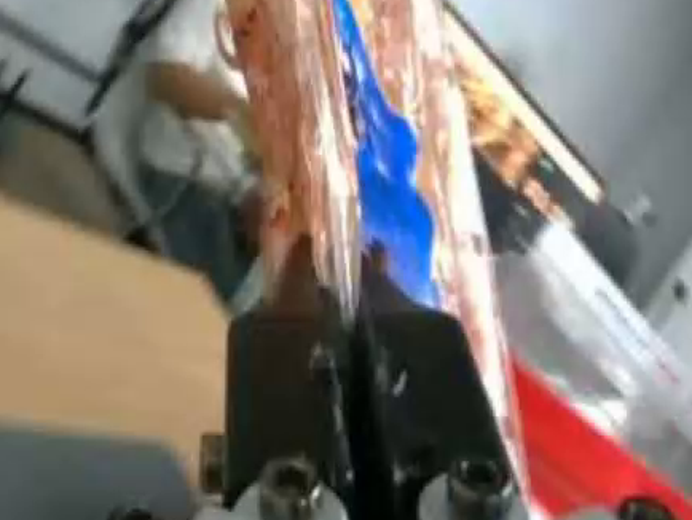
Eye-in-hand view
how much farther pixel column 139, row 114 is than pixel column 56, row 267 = 144 centimeters
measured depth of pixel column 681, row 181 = 555 centimeters
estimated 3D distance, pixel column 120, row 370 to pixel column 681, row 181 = 546 centimeters
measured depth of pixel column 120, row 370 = 71 centimeters
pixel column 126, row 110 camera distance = 220 centimeters
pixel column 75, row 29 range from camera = 329 centimeters
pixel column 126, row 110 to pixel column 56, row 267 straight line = 153 centimeters
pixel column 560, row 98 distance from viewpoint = 542 centimeters
